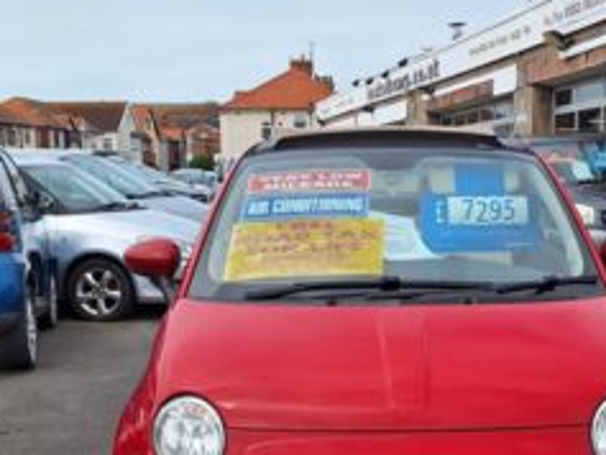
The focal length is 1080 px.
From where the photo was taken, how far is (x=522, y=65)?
63.9 feet

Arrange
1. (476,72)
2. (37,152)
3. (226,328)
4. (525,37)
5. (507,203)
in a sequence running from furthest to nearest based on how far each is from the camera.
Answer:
(476,72), (525,37), (37,152), (507,203), (226,328)

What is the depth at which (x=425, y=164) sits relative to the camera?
4.03 m

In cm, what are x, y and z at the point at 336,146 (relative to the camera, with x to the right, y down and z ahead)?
(13, -31, 422)

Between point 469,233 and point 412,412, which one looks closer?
point 412,412

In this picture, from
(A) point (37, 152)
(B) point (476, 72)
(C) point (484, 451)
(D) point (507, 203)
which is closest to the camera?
(C) point (484, 451)

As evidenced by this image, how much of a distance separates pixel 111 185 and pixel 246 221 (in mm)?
8643

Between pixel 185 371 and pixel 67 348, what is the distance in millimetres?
5650

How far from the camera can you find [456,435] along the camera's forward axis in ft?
8.91

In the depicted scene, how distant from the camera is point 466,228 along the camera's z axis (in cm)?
373

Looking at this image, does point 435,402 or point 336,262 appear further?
point 336,262

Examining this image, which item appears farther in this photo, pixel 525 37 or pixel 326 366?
pixel 525 37

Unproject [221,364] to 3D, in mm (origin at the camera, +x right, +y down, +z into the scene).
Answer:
(-224, 377, 2991)

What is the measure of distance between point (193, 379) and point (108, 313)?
23.5 feet

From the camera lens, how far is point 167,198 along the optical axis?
1317 cm

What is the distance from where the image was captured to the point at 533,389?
2.83 metres

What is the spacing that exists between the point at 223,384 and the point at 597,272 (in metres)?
1.39

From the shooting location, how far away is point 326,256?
141 inches

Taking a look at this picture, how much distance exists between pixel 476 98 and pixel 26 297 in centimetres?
1658

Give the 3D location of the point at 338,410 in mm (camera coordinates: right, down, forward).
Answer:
(93, 473, 2789)

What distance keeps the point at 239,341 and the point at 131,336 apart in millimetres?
6029

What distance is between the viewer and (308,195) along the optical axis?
3.87 meters

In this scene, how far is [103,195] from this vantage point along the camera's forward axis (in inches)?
423
